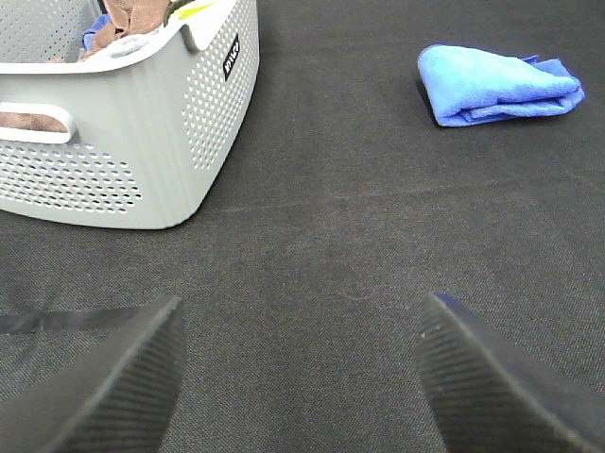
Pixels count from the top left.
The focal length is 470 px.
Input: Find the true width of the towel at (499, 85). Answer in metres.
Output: It measures about 0.074 metres.
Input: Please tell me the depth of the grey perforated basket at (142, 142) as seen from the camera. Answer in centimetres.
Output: That's 36.0 centimetres.
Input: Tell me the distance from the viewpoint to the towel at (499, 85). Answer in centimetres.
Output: Looks like 50.9 centimetres.
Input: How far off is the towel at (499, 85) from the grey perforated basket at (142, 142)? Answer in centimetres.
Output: Somewhere around 37.7 centimetres.
